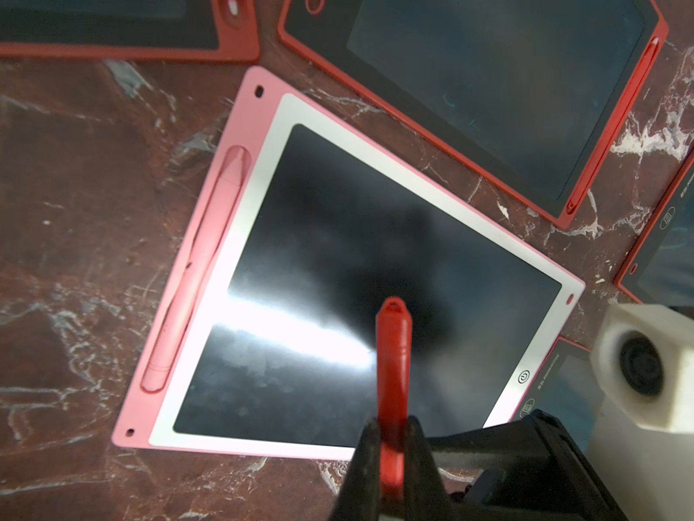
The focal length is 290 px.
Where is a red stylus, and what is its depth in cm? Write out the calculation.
Pixel: (392, 318)
Endpoints: (394, 297), (394, 497)
Size in the image = 497 - 297 = 200 px
True size ~ 6.1 cm
Distance from the camera = focal length * true size / size in the image = 290 * 6.1 / 200 = 8.8 cm
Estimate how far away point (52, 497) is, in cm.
15.0
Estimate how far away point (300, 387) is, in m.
0.181
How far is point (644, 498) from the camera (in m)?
0.105
